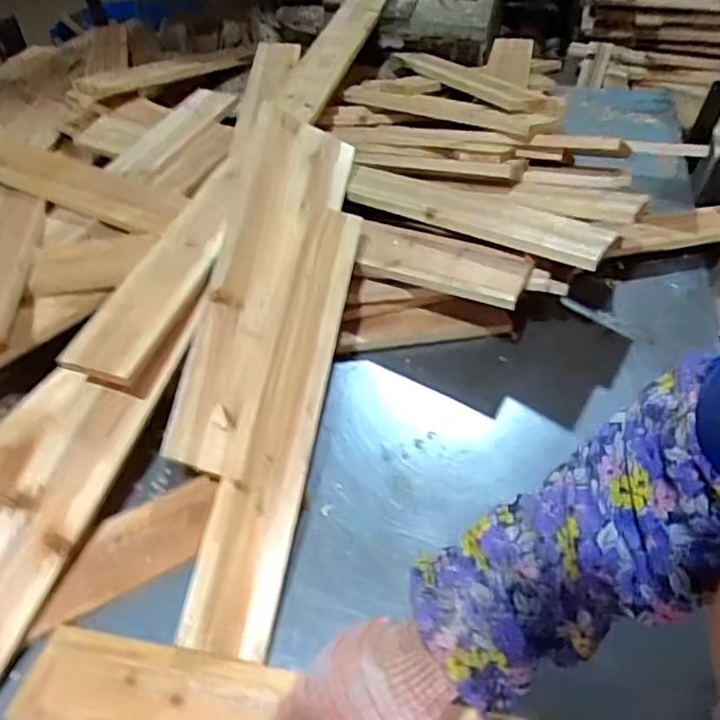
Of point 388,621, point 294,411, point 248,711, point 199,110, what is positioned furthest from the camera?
point 199,110

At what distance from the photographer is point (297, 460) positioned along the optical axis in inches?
24.43

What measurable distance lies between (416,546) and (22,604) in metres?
0.37

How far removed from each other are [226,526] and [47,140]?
848 mm

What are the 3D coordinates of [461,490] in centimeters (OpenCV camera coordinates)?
(10.8, 13.9, 64.0)

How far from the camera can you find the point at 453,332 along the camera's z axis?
793mm

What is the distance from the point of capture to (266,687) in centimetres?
50.9

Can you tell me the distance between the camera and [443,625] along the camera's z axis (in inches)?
15.18

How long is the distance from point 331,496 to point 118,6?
2095 millimetres

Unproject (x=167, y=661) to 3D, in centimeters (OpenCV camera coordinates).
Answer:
(-16.7, 26.1, 52.2)

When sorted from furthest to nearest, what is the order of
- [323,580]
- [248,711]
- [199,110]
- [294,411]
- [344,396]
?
[199,110], [344,396], [294,411], [323,580], [248,711]

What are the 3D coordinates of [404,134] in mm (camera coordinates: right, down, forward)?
(68, -344, 922)

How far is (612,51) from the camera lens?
171.7cm

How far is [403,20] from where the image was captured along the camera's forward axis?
49.58 inches

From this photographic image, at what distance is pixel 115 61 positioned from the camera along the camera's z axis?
120.8 cm

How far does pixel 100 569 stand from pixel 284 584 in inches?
6.97

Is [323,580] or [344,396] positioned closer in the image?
[323,580]

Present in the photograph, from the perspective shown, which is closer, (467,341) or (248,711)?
(248,711)

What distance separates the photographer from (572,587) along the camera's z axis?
380mm

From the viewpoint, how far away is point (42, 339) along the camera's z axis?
0.71m

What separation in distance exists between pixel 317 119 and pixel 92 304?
48.6 cm

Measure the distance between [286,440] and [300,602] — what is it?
0.16 meters

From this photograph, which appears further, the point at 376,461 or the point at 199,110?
the point at 199,110
